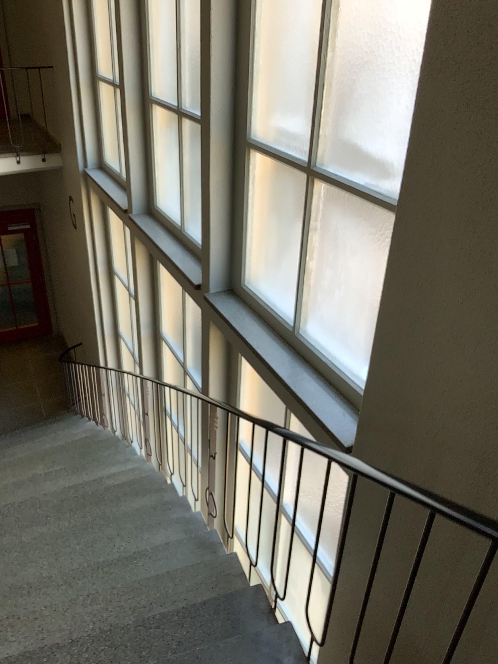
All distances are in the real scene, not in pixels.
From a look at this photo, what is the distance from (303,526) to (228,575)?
0.63 m

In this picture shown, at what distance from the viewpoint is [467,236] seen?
1422mm

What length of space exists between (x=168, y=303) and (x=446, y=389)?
3310mm

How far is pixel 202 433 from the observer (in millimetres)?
3896

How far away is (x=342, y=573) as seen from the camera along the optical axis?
238 centimetres

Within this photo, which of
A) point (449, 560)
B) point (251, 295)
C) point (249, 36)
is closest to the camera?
point (449, 560)

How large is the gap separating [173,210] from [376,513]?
274 cm

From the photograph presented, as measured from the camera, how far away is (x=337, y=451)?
2195 mm

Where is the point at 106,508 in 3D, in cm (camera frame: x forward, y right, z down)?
(381, -97, 126)

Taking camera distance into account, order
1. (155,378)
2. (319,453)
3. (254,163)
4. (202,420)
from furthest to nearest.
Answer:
(155,378), (202,420), (254,163), (319,453)

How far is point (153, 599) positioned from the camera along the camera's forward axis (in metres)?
2.53

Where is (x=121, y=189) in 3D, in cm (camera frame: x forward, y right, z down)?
(494, -112, -120)

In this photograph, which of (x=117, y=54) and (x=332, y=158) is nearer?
(x=332, y=158)

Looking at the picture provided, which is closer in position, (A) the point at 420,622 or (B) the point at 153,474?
(A) the point at 420,622

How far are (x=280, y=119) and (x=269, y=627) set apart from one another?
2275 mm

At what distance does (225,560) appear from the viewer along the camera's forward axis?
2805mm

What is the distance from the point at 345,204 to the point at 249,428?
1.09 meters

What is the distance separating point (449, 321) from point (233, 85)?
190cm

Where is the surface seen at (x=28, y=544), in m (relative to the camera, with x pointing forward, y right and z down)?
(3.33, -1.32, 1.32)

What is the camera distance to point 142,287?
497 centimetres

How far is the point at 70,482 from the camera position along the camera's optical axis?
4555mm

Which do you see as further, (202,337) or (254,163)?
(202,337)

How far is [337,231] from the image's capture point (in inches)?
94.6
